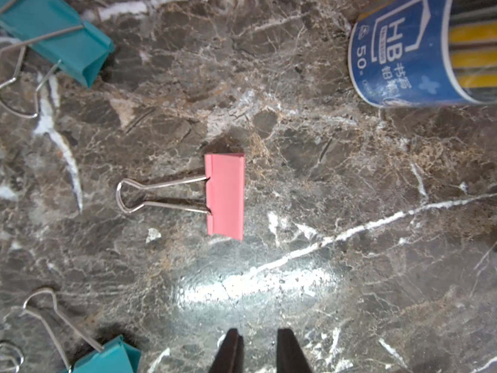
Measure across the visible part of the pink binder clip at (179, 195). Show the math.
Real span ≈ 7.9 cm
Edge pixels: (115, 194), (243, 197)
Span in the image = √((243 - 115)² + (197 - 194)²) = 128 px
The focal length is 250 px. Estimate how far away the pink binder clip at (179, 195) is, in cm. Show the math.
Distance from the camera = focal length · real span / span in the image = 250 · 7.9 / 128 = 15.4 cm
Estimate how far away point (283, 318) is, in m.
0.214
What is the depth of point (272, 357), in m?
0.223
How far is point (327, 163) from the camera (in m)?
0.184
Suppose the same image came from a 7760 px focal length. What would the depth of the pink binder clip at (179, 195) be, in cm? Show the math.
Distance from the camera = focal length · real span / span in the image = 7760 · 7.9 / 128 = 478.9 cm
